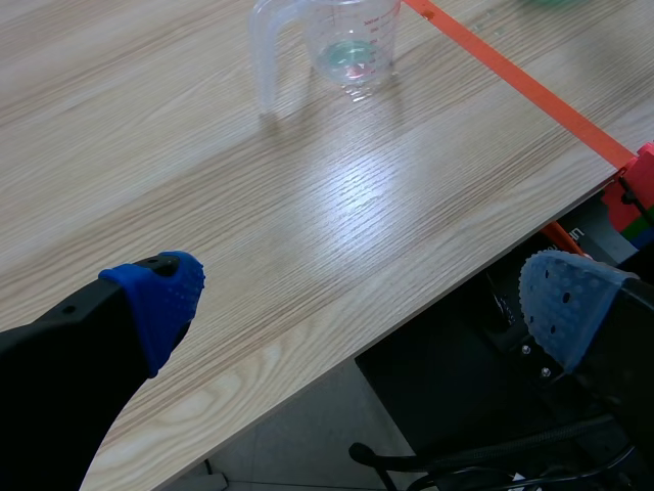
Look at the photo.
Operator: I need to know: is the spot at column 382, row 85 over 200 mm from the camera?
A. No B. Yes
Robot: B.
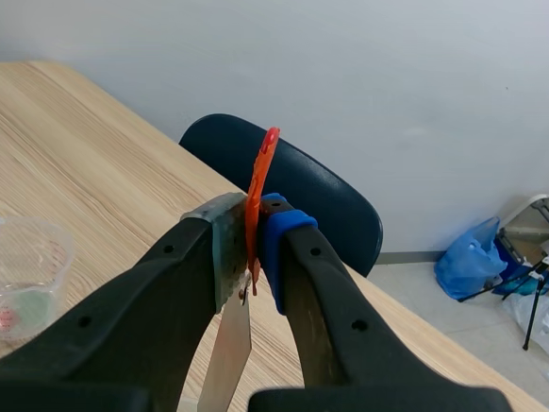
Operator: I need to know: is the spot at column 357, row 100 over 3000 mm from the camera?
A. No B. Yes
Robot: A.
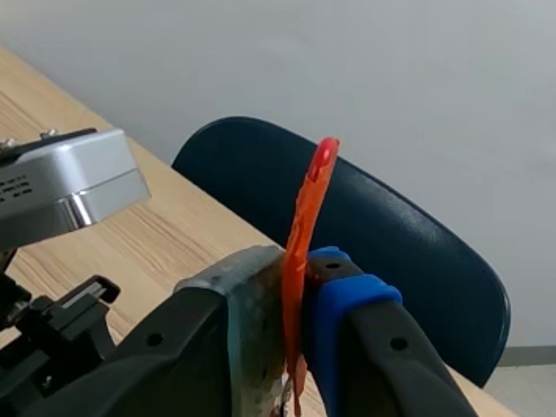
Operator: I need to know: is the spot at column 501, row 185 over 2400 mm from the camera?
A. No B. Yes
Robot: A.
